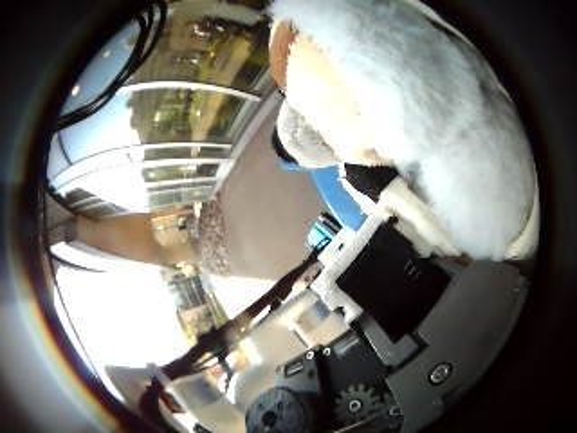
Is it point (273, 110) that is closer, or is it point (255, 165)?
point (273, 110)

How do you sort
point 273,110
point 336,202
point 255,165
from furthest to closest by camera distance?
point 255,165, point 273,110, point 336,202

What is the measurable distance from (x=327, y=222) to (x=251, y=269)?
2.842m

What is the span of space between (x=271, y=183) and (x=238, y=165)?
116.2cm

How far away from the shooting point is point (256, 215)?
231.8cm

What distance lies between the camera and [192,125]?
1504mm

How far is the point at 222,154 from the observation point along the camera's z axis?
2.472m

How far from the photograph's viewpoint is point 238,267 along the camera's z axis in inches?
139.12

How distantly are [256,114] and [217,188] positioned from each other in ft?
8.681

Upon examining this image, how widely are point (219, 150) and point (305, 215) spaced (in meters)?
2.162

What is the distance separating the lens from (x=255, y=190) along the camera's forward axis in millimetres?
2248

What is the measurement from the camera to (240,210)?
2804mm

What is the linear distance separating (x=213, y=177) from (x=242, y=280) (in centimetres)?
285.8

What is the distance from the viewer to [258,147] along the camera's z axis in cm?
198.9

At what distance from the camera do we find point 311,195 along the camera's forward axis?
56.12 inches

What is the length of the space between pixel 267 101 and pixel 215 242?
4.656m

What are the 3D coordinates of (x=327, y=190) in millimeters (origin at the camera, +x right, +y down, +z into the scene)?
(140, -79, 467)

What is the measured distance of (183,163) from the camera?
2118mm

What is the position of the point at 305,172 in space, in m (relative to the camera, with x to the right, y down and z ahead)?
(0.196, -0.433, 1.425)

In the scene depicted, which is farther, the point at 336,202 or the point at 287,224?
the point at 287,224

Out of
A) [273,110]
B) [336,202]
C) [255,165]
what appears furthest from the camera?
[255,165]

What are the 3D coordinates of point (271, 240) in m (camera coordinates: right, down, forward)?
(-0.249, 0.439, 2.107)
